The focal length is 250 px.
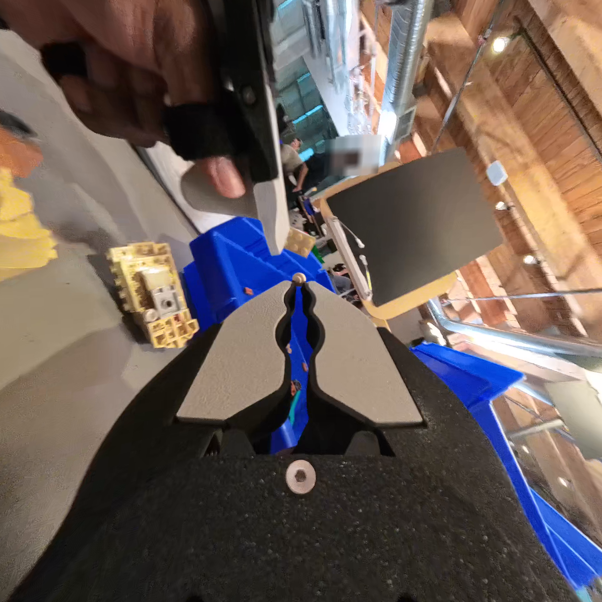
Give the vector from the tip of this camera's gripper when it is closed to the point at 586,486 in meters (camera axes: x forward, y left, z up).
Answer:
(4.122, -4.818, -3.147)

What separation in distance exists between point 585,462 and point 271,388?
21.837 ft

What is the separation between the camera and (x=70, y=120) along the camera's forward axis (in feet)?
0.61

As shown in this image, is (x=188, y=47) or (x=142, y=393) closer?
(x=142, y=393)

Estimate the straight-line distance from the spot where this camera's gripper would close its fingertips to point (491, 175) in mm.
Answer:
4020

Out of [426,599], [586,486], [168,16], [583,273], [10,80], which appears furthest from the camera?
[586,486]

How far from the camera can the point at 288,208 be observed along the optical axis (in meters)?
4.58

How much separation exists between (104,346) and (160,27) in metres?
0.15

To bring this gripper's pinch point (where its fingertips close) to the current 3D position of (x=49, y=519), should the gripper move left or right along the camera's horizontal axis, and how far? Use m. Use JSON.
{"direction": "left", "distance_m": 0.093}

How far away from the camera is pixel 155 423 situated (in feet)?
0.20

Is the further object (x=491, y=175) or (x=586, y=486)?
(x=586, y=486)

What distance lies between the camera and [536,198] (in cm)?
287.6

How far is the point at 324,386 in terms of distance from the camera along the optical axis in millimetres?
73

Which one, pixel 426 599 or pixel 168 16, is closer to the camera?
pixel 426 599

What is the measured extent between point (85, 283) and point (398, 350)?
17.0cm

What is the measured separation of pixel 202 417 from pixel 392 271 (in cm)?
59.4

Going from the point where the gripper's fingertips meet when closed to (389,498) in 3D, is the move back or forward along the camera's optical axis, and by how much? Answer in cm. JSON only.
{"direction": "back", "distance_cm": 9.7}

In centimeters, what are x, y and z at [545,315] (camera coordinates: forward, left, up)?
(380.1, -368.2, -21.9)

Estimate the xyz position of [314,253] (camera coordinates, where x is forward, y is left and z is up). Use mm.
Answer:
(2104, -111, 396)

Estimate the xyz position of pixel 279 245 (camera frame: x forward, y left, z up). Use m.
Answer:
(0.175, 0.015, 0.038)

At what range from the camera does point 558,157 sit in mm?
2681

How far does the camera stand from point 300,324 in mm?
471

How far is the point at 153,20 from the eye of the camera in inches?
3.83

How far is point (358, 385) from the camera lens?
0.07 m

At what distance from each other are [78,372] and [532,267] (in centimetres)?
505.6

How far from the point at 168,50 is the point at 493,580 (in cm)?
17.9

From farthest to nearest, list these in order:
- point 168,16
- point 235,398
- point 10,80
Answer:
1. point 10,80
2. point 168,16
3. point 235,398
